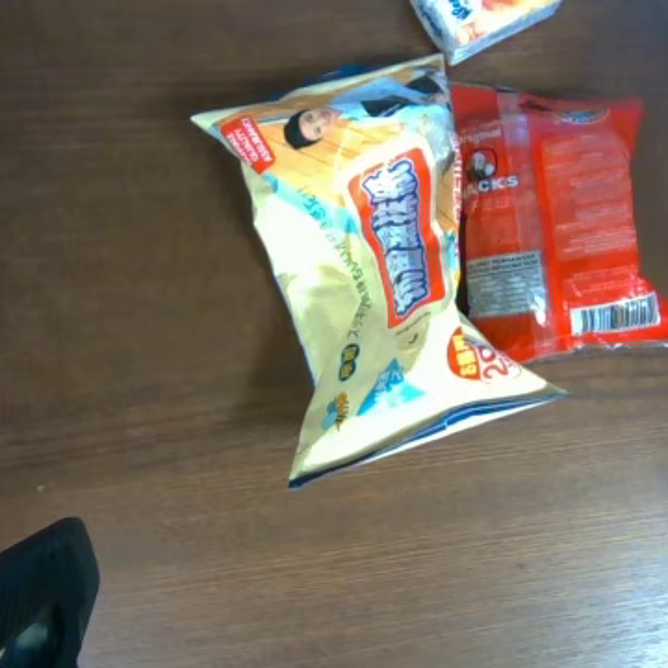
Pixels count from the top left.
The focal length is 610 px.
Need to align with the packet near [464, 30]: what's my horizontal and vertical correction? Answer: 4 cm right and 8 cm up
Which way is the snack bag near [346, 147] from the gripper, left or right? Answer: left
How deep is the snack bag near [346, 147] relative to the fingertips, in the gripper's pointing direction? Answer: 22 cm
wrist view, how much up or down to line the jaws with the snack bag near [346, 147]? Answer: 3 cm up
